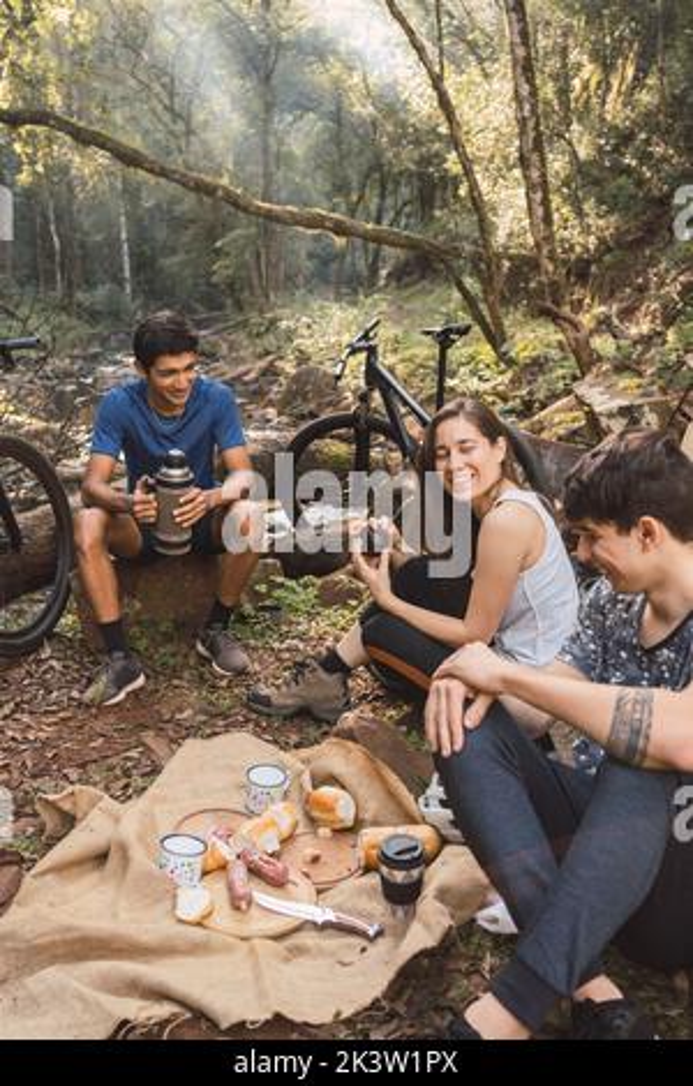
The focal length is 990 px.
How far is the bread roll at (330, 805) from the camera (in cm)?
312.9
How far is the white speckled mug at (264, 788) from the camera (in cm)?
319.1
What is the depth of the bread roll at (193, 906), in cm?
264.3
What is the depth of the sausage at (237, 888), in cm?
271.5
